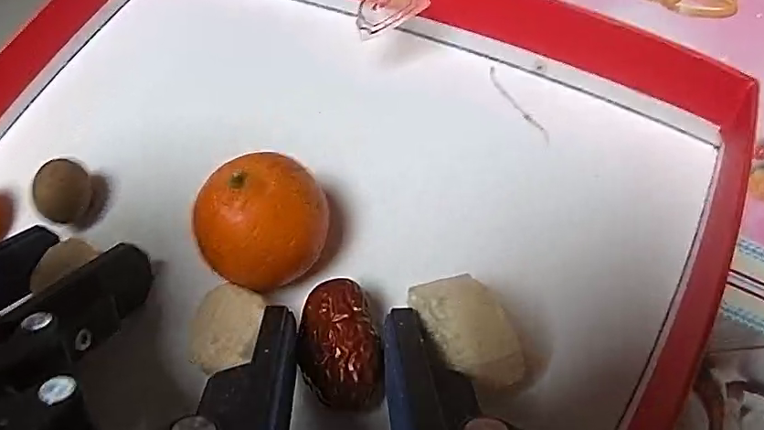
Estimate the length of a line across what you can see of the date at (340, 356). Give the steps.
True size ≈ 3.0 cm
Opposite edges: (340, 278), (340, 411)
Size in pixels = 411 - 278 = 133 px
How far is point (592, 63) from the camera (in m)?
0.146
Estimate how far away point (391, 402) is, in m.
0.098
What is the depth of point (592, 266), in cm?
12.6
